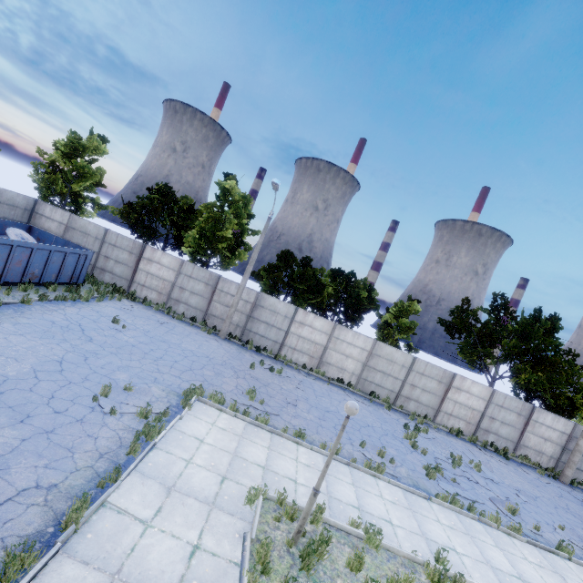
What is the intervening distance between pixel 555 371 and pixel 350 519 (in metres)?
19.1

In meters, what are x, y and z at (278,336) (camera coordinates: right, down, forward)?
(-0.92, 3.15, 20.39)

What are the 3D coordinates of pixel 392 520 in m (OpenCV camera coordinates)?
(2.96, 6.75, 8.59)

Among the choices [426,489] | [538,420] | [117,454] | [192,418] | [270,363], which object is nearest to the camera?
[117,454]

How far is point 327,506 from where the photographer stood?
8.10 metres

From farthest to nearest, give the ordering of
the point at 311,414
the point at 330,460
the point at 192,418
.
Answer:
the point at 311,414 → the point at 192,418 → the point at 330,460

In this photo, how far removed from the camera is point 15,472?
5598 mm

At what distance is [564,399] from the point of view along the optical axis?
78.1ft

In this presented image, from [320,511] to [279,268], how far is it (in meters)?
17.1

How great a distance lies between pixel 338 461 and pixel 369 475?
120cm

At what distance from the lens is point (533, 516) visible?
12406mm

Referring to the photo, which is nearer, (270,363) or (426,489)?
(426,489)

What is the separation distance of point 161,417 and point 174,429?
1.69 feet

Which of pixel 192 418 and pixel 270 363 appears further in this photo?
pixel 270 363

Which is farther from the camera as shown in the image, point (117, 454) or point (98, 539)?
point (117, 454)

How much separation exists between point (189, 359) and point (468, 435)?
1926 centimetres

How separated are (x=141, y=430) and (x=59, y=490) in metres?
2.47

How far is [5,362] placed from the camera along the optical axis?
8.53 metres

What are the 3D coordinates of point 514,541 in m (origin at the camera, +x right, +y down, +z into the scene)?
(7.69, 8.63, 10.06)

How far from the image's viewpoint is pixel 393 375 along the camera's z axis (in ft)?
65.8

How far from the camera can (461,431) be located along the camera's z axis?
63.7 feet

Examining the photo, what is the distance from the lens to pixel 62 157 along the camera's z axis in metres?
22.1

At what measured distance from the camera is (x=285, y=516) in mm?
7129
